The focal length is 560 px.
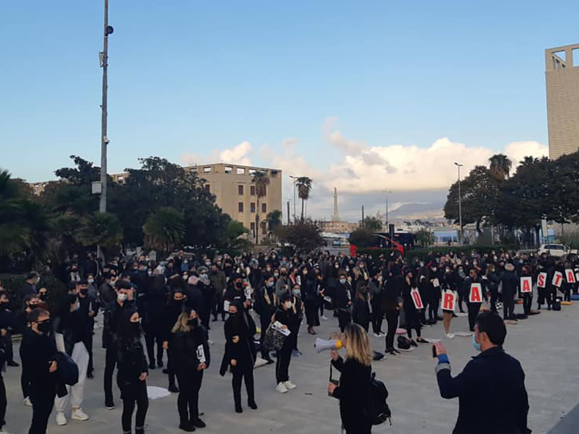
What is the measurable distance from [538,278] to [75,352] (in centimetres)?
1546

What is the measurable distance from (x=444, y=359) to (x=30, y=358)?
4.16 metres

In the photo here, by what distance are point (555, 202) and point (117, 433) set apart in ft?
166

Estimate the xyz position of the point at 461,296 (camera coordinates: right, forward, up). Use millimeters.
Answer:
(5477, 17986, -2537)

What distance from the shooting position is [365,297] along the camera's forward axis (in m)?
11.7

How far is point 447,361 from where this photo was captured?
13.5 ft

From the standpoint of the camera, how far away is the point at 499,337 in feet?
12.7

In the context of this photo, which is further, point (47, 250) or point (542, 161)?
point (542, 161)

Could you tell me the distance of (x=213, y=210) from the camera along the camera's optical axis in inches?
1663

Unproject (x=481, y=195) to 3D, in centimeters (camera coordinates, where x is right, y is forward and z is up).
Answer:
(2191, 6431, 241)

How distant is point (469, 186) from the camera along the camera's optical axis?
2709 inches

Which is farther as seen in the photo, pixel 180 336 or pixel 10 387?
pixel 10 387

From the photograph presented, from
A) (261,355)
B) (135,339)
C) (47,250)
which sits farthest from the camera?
(47,250)

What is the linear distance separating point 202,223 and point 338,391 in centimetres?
3569

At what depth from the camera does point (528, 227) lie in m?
59.3

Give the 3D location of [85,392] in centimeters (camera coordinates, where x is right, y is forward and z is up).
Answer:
(-328, 892, -283)

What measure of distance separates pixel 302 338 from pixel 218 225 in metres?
28.3

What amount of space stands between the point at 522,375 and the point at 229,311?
4.74 metres

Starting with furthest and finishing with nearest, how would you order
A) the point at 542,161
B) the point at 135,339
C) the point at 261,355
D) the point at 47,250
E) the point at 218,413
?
the point at 542,161
the point at 47,250
the point at 261,355
the point at 218,413
the point at 135,339

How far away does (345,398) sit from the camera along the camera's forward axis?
16.2 feet

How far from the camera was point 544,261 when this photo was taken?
20.7m

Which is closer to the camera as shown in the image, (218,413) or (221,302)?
(218,413)

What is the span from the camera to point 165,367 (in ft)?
35.1
